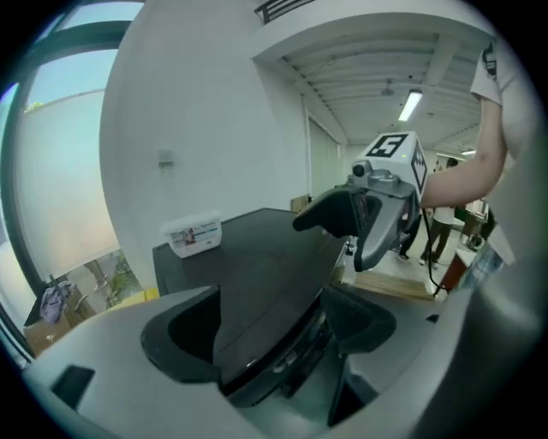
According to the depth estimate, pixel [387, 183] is 4.9in from the camera.
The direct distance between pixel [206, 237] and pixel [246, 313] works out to 9.3in.
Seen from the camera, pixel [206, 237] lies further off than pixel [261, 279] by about 3.7in.
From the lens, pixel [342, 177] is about 169.4in away.
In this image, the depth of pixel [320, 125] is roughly 92.0in.
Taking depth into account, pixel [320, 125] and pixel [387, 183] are 124.8in apart.
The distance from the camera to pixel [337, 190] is 7.2in.
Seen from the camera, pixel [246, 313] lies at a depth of 6.6in.
